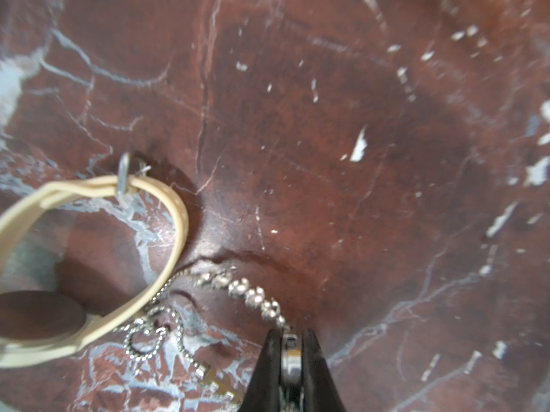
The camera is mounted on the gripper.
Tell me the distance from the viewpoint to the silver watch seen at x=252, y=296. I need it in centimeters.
Approx. 10.6 cm.
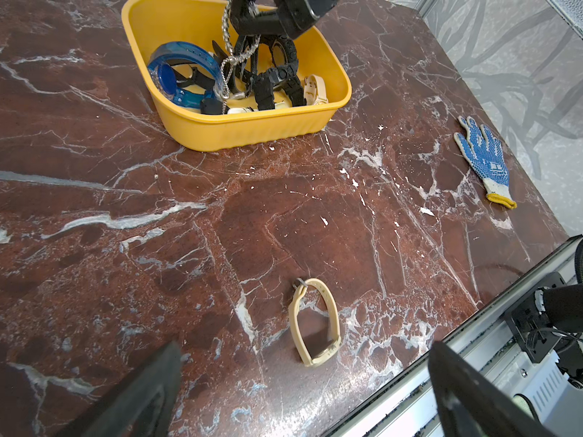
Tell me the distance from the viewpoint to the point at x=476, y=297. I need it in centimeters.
Approx. 34.6 cm.
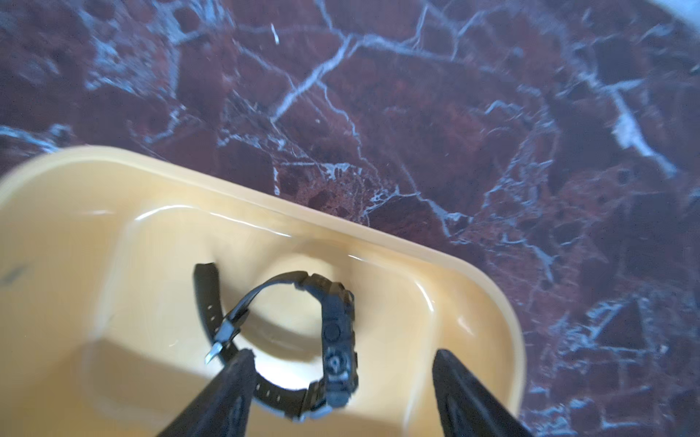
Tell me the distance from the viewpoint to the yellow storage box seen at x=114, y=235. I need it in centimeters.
Approx. 15.2 cm.
